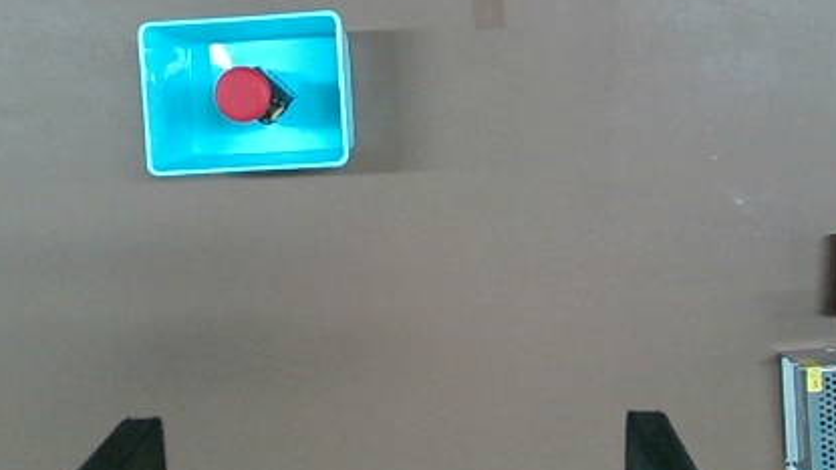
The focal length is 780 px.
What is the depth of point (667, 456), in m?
0.129
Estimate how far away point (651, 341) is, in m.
0.613
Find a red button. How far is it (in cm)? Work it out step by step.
Location: (244, 89)
Opposite edges: (216, 94), (272, 94)
Size in the image = 272 - 216 = 56 px
Physical size: about 3.9 cm
Distance from the camera = focal length * physical size / size in the image = 780 * 3.9 / 56 = 54.3 cm
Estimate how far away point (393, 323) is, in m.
0.620
